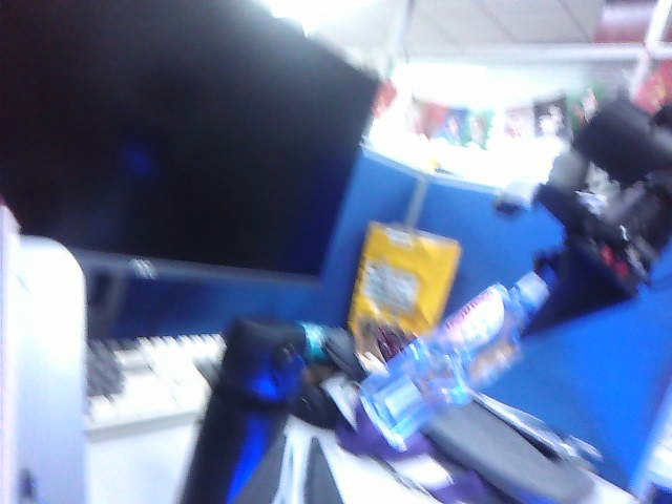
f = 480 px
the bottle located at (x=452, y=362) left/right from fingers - 0.09 m right
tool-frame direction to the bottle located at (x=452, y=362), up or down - down
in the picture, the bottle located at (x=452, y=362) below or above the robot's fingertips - above
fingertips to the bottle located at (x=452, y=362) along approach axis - 0.23 m
